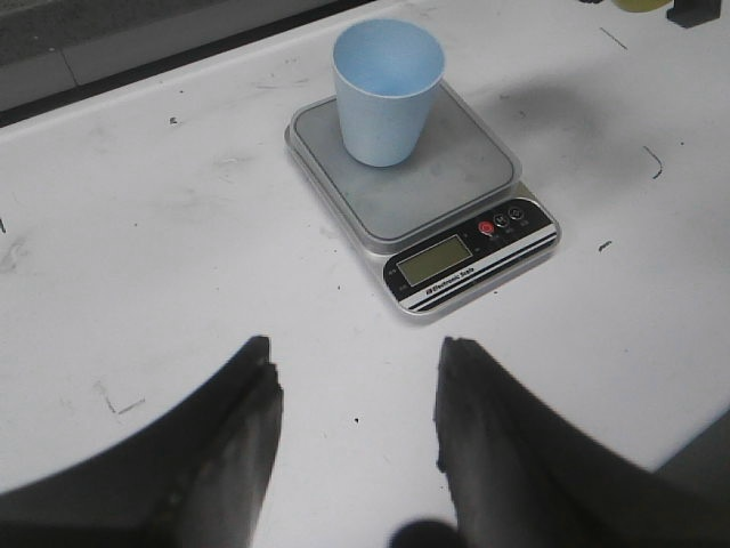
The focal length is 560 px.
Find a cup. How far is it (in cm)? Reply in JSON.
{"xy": [389, 62], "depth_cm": 40.6}
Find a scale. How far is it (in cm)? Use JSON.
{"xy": [445, 223], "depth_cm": 41.2}
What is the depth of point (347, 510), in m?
0.333
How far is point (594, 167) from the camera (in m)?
0.488
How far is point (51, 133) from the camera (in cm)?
47.2
